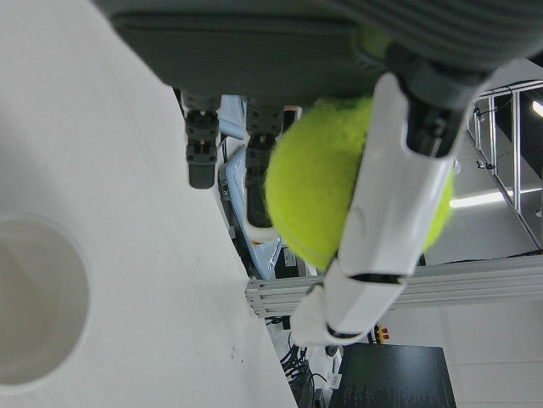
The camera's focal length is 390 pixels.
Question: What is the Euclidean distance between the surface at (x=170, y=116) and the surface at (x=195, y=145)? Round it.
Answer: ~40 cm

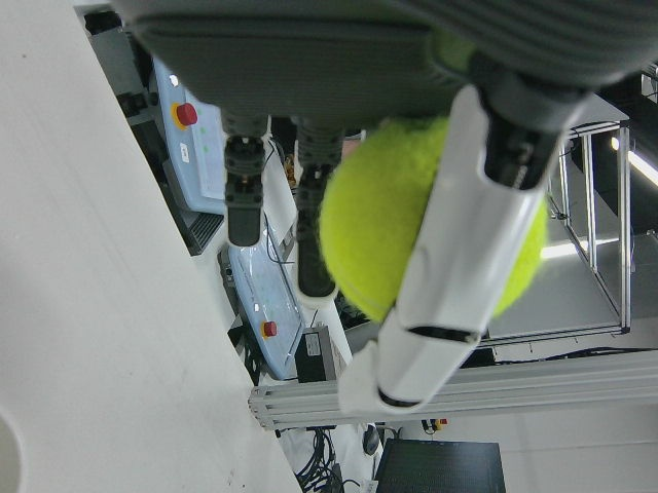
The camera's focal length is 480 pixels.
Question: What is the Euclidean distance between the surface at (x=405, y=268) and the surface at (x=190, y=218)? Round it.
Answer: ~63 cm

